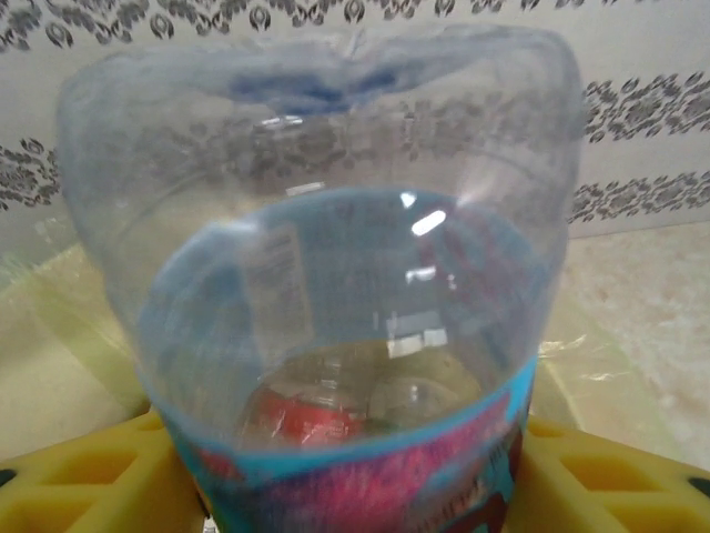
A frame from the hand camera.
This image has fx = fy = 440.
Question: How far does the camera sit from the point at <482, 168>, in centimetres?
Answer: 41.8 cm

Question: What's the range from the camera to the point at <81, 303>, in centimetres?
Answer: 20.8 cm

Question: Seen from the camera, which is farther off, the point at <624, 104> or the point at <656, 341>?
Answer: The point at <656, 341>

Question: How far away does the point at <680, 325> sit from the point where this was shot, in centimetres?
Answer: 50.2 cm

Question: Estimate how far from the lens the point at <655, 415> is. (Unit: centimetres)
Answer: 15.3 cm

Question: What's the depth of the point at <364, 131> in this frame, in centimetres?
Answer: 35.5 cm

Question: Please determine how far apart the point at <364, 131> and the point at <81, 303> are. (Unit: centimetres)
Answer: 24.1 cm

